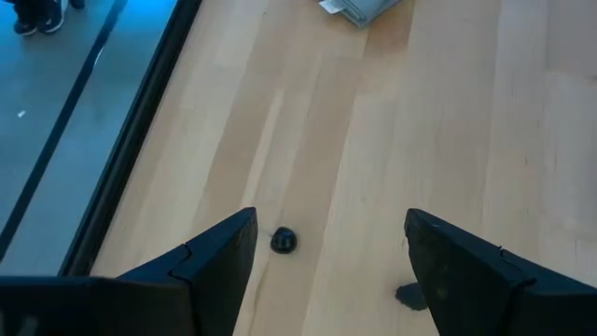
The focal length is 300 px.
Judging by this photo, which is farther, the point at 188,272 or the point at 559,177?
the point at 559,177

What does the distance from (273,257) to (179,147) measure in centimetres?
17.4

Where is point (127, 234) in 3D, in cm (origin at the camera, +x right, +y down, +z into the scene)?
(-19.2, 7.0, 33.2)

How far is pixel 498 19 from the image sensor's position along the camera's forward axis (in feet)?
1.131

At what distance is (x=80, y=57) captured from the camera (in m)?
1.622

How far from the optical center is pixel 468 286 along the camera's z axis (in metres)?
0.071

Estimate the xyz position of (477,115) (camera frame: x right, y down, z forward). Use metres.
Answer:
(0.184, -0.059, 0.313)

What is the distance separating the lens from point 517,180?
0.287m

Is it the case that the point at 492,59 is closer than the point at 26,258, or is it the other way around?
the point at 492,59

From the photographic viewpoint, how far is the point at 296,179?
32.2 cm

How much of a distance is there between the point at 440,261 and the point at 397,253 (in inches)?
8.42

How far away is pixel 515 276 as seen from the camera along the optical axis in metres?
0.061

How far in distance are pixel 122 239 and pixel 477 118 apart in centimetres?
40.3

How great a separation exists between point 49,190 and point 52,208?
9.8 centimetres

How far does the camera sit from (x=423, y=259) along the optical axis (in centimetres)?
9.3

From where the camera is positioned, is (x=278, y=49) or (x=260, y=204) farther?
(x=278, y=49)

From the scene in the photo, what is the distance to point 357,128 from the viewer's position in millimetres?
330

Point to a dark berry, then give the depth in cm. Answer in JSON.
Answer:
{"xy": [282, 242], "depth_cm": 28.8}
